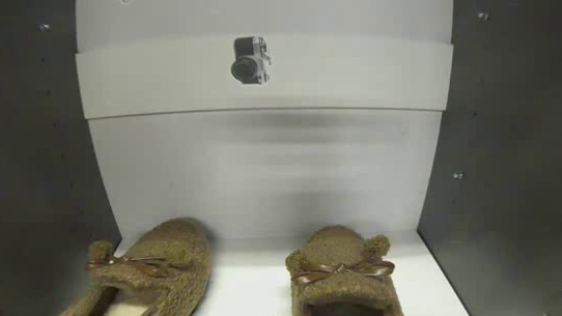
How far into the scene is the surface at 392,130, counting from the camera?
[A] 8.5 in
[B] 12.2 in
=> B
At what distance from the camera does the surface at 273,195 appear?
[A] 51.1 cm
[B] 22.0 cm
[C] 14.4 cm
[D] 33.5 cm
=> D
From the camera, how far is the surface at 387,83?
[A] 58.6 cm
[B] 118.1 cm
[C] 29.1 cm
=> C
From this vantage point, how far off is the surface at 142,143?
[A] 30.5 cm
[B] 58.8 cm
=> A
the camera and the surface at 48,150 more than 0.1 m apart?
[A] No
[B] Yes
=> B
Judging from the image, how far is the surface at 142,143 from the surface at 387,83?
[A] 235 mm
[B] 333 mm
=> A
